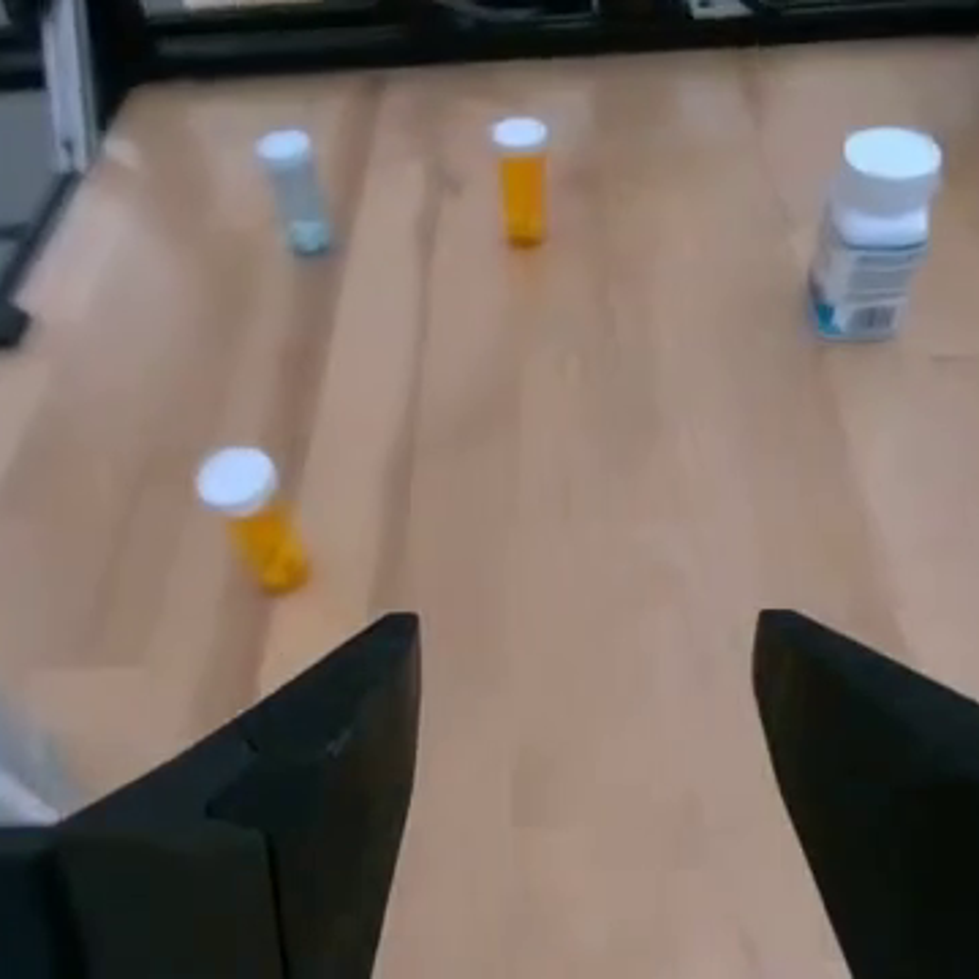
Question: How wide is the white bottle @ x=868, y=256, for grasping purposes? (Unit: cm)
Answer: 4.3 centimetres

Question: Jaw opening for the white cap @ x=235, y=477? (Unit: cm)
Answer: 2.8 centimetres

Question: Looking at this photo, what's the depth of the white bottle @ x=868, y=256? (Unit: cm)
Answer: 37.1 centimetres

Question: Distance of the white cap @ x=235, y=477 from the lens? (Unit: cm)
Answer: 30.3 centimetres

